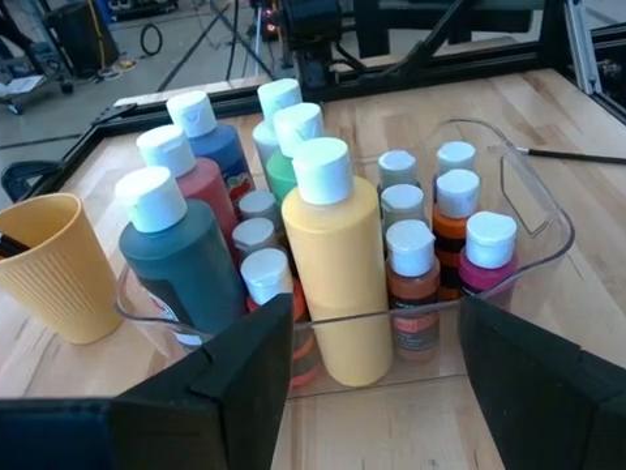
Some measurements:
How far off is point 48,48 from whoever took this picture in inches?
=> 150.5 inches
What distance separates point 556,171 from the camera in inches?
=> 16.8 inches
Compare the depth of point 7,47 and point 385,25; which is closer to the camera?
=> Point 385,25
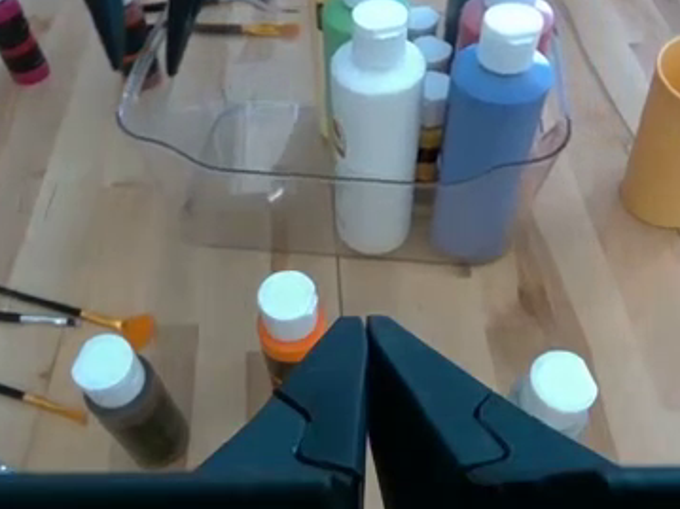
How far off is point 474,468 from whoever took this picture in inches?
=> 2.3 inches
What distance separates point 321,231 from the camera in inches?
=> 15.6 inches
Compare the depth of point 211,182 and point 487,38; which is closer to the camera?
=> Point 487,38
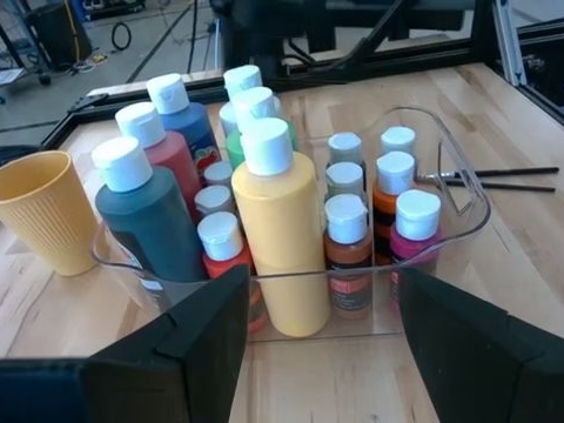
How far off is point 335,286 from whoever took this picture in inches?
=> 9.6 inches
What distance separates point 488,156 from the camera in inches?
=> 17.0 inches
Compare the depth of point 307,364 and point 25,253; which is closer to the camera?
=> Point 307,364
